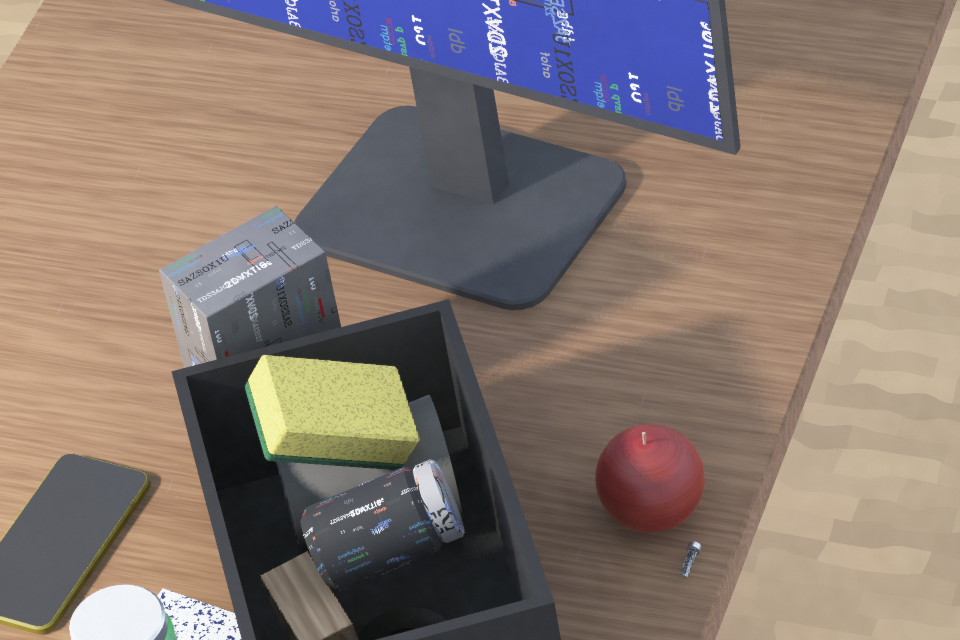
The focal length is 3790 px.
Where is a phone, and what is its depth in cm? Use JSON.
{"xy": [63, 538], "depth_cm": 269.1}
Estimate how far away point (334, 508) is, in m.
2.52
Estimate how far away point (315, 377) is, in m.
2.57
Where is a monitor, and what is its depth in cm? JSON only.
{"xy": [453, 150], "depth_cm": 286.3}
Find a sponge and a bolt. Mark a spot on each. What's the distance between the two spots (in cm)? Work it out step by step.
Sponge: pixel (331, 413), depth ≈ 255.4 cm
Bolt: pixel (689, 559), depth ≈ 260.2 cm
Gap across the image ≈ 26.4 cm
Depth gap = 260.2 - 255.4 = 4.8 cm
Total distance = sqrt(gap across the image^2 + depth gap^2) = sqrt(26.4^2 + 4.8^2) = 26.8 cm
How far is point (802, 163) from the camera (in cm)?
288.6
